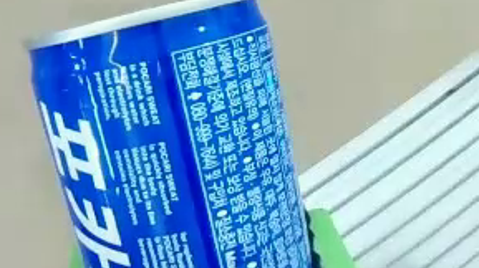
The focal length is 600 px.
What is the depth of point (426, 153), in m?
0.575
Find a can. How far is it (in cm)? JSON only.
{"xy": [161, 106], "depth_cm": 10.8}
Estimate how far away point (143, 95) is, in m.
0.108
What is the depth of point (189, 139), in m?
0.109
